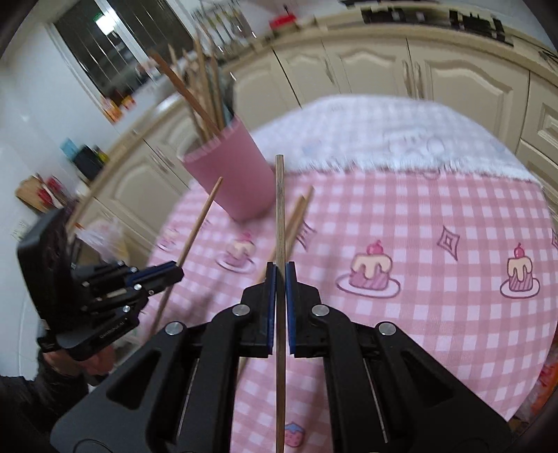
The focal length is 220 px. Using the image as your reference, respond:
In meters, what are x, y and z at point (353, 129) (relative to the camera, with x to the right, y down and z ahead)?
(0.107, -0.124, 0.286)

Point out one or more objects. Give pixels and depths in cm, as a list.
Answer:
- cup (233, 174): 21.9 cm

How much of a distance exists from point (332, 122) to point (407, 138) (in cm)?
12.8

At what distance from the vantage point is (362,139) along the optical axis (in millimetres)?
267

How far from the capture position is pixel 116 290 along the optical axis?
16.8 cm

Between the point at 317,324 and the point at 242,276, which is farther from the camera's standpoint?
the point at 242,276

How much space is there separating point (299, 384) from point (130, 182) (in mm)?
1195

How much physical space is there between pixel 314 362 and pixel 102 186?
1.241 m

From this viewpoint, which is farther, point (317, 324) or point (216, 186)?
point (216, 186)

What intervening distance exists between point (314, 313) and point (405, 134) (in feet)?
0.864

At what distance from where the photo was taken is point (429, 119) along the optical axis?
9.23 inches

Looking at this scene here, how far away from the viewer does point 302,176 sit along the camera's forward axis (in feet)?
0.906

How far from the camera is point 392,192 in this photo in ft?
0.671

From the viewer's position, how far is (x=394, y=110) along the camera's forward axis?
27.5cm

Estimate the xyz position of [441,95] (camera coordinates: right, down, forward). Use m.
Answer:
(0.520, -0.385, 0.470)

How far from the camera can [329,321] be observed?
2.87 inches

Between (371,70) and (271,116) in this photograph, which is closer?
(371,70)

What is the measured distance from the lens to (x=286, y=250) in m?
0.218
